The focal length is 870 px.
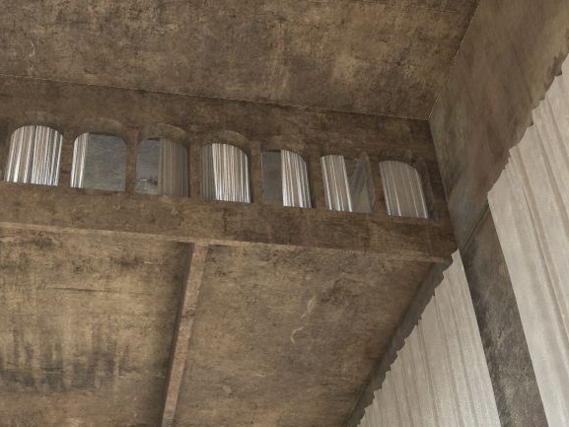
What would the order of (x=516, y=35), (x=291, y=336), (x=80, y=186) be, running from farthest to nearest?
(x=291, y=336) > (x=80, y=186) > (x=516, y=35)

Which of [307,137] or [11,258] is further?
[307,137]

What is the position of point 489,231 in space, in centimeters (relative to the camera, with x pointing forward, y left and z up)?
(1121, -258, -24)

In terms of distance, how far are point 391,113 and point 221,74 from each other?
8.84 feet

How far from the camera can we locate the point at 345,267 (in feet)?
42.3

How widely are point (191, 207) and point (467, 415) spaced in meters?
4.48

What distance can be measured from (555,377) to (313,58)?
20.0ft

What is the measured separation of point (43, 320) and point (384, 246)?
17.9ft

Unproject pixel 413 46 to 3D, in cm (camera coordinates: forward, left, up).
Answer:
(1290, -180, 230)

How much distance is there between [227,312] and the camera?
44.3 ft

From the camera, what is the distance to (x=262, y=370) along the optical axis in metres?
14.8

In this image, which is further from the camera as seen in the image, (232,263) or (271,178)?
(271,178)

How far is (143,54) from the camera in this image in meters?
12.6

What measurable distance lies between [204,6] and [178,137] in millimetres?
1819

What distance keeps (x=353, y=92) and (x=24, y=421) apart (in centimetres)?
840

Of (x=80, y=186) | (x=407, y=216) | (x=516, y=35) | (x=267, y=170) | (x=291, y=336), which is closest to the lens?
(x=516, y=35)

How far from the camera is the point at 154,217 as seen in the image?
1141 cm

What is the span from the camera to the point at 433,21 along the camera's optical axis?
12.6 m

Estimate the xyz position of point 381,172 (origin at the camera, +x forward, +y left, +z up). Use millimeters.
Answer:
(13425, -1444, 595)

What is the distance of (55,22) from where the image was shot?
1214 cm

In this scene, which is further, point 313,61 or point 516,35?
point 313,61

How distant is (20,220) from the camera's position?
10.9 m

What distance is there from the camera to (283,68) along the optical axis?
42.6 feet
